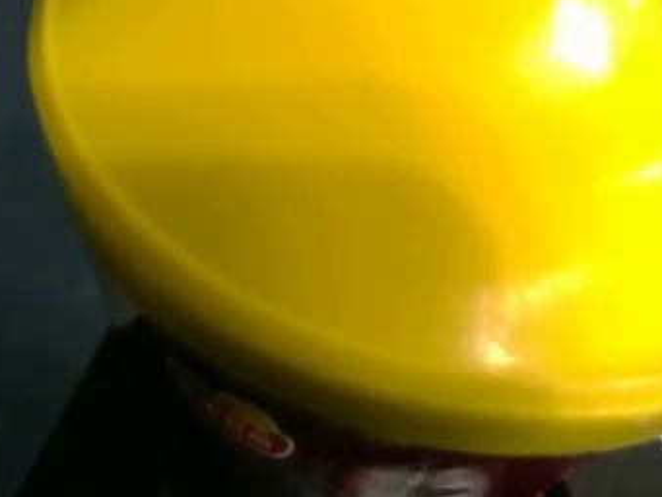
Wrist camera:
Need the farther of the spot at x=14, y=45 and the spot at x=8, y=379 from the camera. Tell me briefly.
The spot at x=14, y=45, by depth.
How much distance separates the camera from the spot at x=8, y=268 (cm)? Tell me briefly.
25.2 cm.
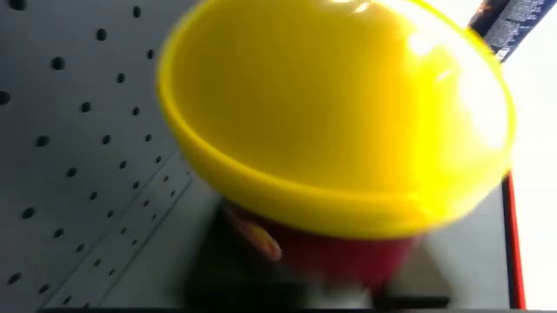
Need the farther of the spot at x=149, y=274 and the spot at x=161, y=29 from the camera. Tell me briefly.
The spot at x=149, y=274, by depth.
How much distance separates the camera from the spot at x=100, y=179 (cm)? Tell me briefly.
16.7 cm.
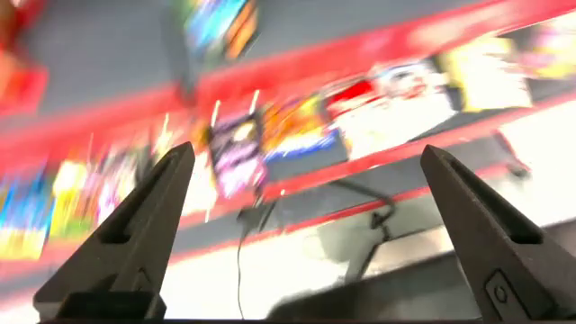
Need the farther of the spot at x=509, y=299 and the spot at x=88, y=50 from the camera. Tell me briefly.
The spot at x=88, y=50, by depth.
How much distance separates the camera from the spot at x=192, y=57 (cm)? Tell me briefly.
30.2 cm.
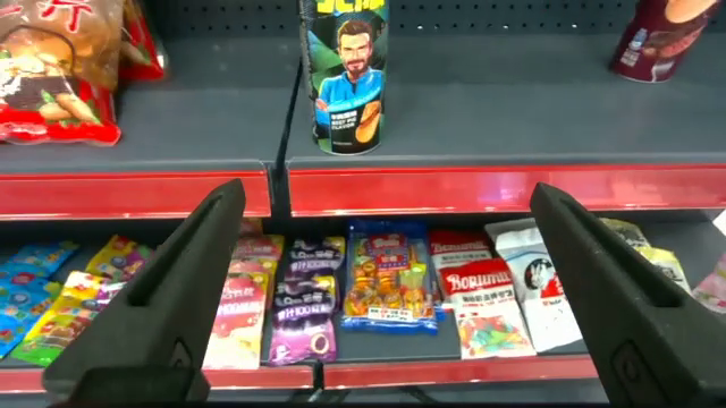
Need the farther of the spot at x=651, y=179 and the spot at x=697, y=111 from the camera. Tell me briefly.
The spot at x=697, y=111, by depth.
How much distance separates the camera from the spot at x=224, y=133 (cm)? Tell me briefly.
33.5 cm.
